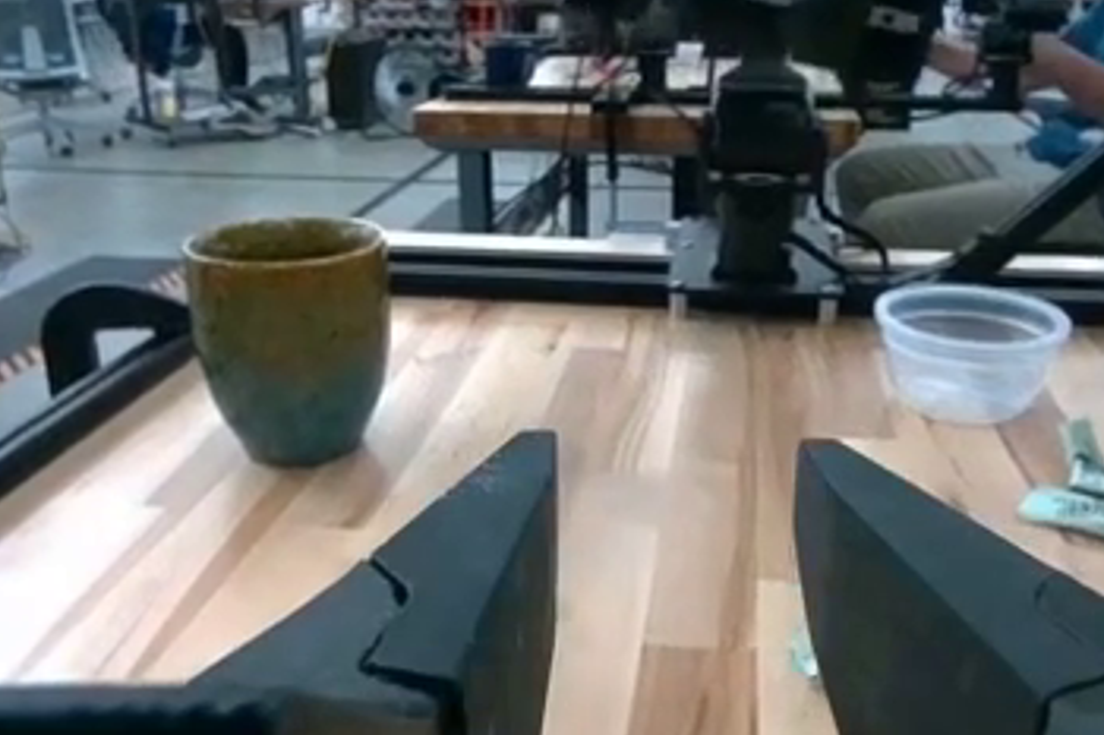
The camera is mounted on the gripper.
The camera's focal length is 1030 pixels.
The brown opaque cup stays put; if you carried the green sachet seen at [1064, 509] there, would you move it right or left across the image?

left

Is the brown opaque cup too wide to grasp if the fingers open to 0.06 meters? Write 1 for yes and 0 for no.

1

What vertical direction in the picture is the green sachet from the brown opaque cup, up or down?

down

